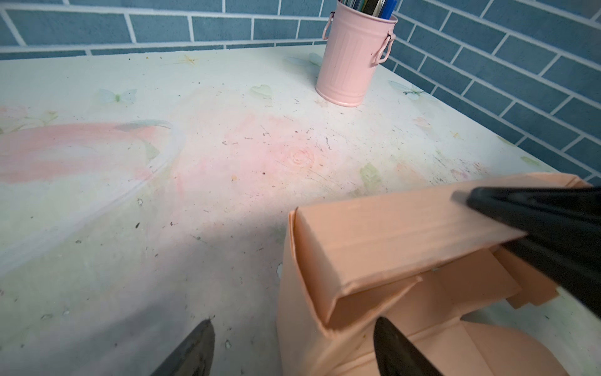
Should a helper move the pale butterfly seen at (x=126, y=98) left or right, as seen here, to put it in line with the gripper?
Answer:
right
Given that the pale butterfly won't move, must the pink cup go left or right to reach it?
Answer:
left
If the robot picked up the pink cup, which way would it have to carry it in the image to reach the pale butterfly, down or up?
Answer:
down
